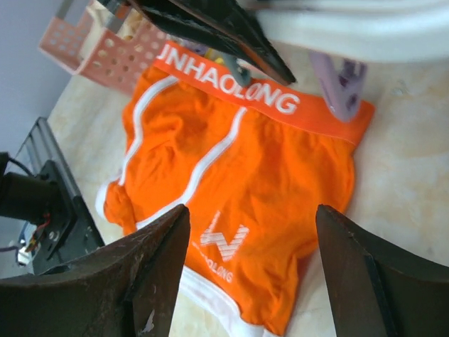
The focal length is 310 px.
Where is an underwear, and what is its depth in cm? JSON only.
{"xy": [241, 151], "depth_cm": 25.2}
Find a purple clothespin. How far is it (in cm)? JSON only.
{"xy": [341, 84], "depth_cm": 14.6}
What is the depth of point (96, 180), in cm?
41.6
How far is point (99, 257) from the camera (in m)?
0.085
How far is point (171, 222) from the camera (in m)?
0.118
